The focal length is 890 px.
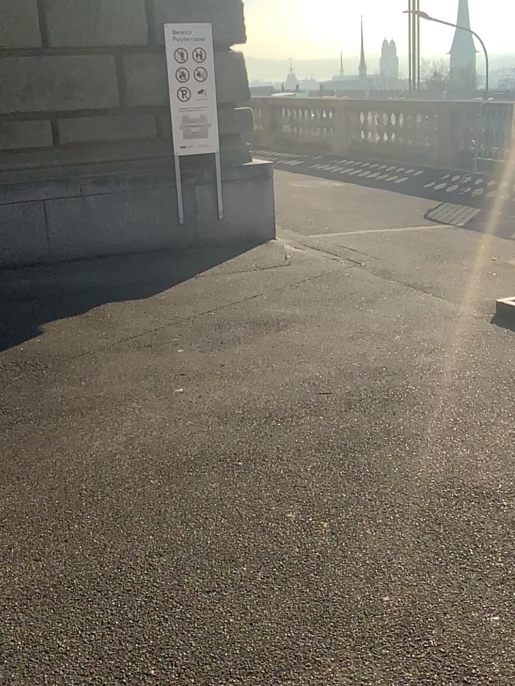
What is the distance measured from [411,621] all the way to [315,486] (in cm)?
91

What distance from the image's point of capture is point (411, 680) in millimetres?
2323

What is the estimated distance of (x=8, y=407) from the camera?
4.31 m

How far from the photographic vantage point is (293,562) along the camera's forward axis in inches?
114

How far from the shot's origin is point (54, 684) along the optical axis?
240cm

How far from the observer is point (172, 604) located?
270 cm

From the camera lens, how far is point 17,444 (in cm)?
387

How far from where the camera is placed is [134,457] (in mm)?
3714

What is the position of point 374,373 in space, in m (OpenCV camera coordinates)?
(0.60, 0.16, 4.57)

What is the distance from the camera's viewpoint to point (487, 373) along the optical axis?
14.7 feet

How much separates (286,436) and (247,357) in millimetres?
1043

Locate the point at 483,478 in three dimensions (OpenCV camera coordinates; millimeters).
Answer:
(852, 511, 3400)

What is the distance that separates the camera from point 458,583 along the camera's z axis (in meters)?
2.73

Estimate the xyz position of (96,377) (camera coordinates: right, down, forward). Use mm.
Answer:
(-820, 176, 4645)
